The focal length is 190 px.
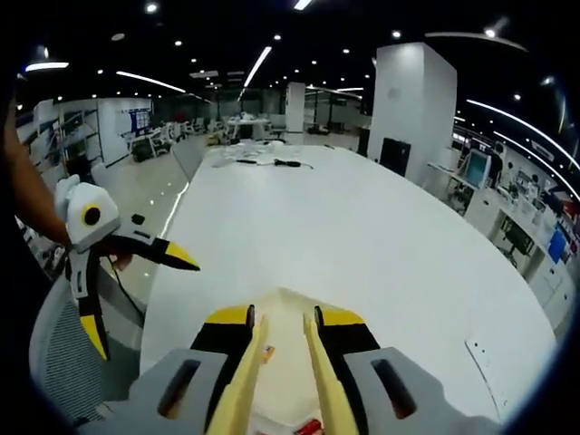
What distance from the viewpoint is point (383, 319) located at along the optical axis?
0.280 metres

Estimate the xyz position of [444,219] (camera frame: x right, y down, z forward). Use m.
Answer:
(0.670, -0.011, 0.608)

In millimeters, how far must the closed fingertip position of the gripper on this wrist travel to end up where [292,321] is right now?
184

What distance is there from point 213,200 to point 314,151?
98.6 cm

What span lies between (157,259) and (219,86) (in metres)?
6.992

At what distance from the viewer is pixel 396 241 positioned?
477mm

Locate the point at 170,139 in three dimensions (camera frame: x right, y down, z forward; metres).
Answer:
(-3.582, -2.584, 4.758)

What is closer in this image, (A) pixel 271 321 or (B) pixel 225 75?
(A) pixel 271 321

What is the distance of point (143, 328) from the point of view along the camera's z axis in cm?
23.5

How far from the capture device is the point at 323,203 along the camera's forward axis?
640 mm

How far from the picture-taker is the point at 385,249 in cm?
44.6

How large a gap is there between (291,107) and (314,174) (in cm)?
549.8

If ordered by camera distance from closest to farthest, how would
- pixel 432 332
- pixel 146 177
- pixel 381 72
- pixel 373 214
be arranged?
pixel 432 332
pixel 373 214
pixel 381 72
pixel 146 177

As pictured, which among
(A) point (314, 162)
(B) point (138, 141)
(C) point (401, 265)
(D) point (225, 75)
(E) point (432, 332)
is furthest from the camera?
(D) point (225, 75)

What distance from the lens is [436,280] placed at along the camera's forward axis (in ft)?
1.138

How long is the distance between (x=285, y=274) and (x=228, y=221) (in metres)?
0.240

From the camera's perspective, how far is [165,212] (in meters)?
2.198

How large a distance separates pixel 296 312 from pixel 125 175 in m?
5.278

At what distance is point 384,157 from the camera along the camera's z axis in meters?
2.291

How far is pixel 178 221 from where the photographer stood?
503 mm

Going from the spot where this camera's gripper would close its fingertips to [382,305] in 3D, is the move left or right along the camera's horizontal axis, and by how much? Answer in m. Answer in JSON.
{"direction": "right", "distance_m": 0.172}

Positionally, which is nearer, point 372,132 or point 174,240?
point 174,240

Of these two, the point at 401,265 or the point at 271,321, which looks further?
the point at 401,265

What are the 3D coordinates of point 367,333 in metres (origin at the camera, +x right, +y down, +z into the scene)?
(0.038, 0.052, 0.072)

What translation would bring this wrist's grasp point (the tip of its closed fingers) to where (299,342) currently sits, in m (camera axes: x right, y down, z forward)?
(0.009, 0.125, 0.120)

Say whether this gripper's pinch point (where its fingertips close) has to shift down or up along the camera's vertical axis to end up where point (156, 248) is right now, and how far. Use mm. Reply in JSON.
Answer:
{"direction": "up", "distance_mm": 23}

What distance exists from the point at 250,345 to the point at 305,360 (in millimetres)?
220
